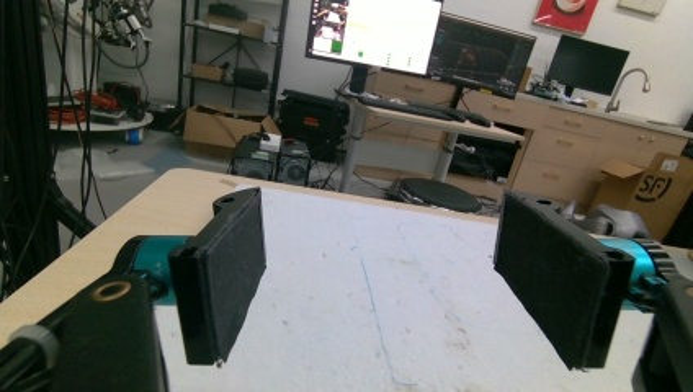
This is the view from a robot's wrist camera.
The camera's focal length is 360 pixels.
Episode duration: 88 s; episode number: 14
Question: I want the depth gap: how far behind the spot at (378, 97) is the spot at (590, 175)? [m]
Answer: approximately 1.01 meters

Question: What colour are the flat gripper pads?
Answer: The gripper pads are black.

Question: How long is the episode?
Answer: 88 s

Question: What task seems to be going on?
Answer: None clear; the gripper is open over an empty table

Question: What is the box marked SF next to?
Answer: The wooden cabinets

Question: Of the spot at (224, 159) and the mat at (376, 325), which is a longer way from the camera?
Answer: the spot at (224, 159)

